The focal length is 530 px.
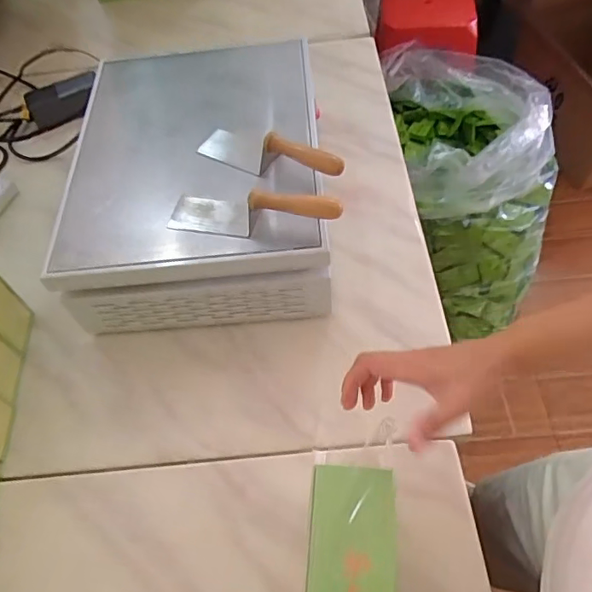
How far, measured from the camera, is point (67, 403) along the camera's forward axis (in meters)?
0.637

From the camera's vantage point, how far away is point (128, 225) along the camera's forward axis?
603 mm

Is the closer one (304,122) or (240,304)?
(240,304)

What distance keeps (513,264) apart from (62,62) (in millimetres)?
1097

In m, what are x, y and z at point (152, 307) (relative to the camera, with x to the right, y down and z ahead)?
(-0.170, 0.014, 0.625)

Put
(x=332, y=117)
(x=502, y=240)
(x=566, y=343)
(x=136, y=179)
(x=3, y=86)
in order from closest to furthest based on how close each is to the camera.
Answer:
(x=566, y=343) < (x=136, y=179) < (x=332, y=117) < (x=3, y=86) < (x=502, y=240)

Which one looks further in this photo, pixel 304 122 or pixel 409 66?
pixel 409 66

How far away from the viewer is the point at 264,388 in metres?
0.626

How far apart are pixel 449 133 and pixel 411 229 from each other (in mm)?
839

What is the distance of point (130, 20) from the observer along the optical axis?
40.37 inches

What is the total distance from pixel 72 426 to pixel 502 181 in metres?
1.005

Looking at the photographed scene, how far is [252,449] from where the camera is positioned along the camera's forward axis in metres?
0.582

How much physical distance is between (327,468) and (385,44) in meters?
1.334

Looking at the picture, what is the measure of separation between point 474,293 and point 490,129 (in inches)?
17.27

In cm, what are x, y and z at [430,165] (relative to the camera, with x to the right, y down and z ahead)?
(29.5, -28.8, 115.9)

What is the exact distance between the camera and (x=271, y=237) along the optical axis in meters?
0.572

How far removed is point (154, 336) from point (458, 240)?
822 millimetres

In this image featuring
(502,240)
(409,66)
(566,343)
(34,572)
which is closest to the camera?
(566,343)

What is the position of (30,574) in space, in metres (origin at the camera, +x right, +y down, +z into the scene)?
(-0.270, 0.283, 0.535)

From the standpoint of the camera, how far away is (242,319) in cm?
65.4

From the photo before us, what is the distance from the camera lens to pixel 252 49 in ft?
2.454

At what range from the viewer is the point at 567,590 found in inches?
14.08

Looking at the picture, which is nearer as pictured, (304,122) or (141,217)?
(141,217)
